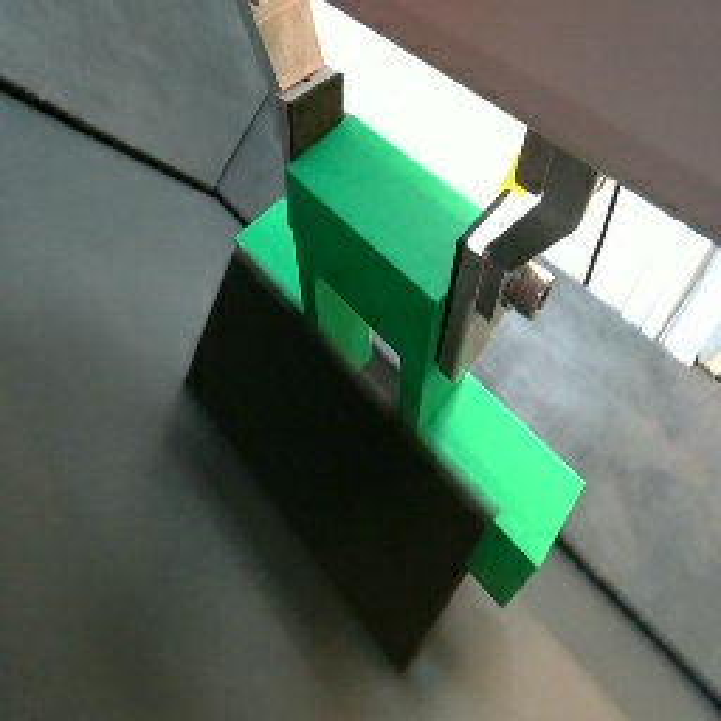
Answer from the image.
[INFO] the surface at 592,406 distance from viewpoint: 14.7 inches
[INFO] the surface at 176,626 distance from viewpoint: 4.0 inches
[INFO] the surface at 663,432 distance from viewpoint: 14.3 inches
